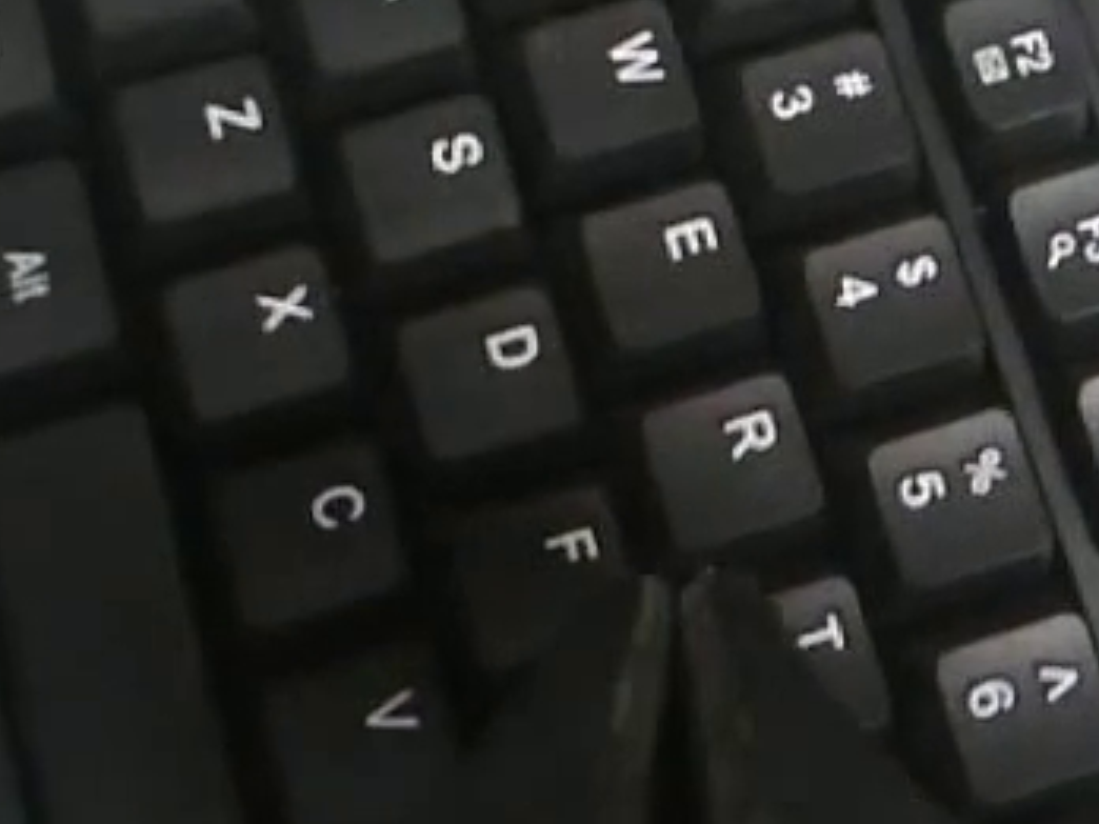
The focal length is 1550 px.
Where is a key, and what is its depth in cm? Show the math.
Pixel: (105, 674)
Edges: (20, 737), (211, 692)
Apparent size = √((211 − 20)² + (737 − 692)²) = 196 px
Actual size ≈ 1.7 cm
Distance = focal length × actual size ÷ apparent size = 1550 × 1.7 ÷ 196 = 13.4 cm
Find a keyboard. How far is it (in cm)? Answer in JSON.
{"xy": [380, 143], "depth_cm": 14.6}
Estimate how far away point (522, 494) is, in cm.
14.2
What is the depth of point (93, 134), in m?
0.15
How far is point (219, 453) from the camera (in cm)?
14.2
